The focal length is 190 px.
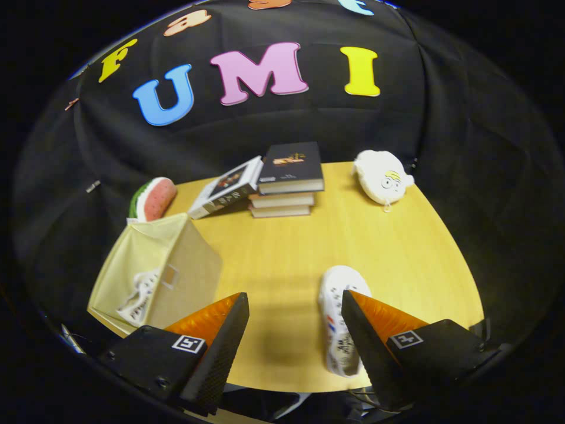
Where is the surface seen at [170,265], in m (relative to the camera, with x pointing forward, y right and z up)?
(0.260, -0.180, -0.094)

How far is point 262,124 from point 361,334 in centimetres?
81.9

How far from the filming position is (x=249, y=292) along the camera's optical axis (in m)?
0.369

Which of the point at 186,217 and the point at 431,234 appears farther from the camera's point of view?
the point at 431,234

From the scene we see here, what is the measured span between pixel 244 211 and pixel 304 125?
0.487 metres

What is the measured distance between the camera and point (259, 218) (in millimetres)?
543

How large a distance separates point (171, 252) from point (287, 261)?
245 millimetres

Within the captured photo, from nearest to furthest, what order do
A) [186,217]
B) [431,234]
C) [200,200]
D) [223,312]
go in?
[223,312] < [186,217] < [431,234] < [200,200]

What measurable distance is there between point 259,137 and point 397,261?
0.725 meters

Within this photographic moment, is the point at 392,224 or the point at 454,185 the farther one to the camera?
the point at 454,185

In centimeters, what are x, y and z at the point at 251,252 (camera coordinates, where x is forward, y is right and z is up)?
(45.1, -7.7, -11.2)

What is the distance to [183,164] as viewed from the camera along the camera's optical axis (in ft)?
2.677

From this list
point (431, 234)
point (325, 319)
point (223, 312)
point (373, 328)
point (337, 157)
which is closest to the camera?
point (373, 328)

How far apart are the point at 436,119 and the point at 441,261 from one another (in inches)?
31.55

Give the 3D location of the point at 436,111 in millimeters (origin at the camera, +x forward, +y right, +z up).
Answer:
(566, 723, 572)

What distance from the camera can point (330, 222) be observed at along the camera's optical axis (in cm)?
48.5

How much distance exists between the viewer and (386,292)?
300 mm

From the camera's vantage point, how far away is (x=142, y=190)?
1.935 feet

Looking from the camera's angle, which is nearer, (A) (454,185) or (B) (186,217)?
(B) (186,217)

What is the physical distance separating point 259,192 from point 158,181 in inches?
18.31

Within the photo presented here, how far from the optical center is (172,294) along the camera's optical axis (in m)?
0.245

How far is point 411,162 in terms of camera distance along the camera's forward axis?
87.0cm

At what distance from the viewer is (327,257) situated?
0.402m
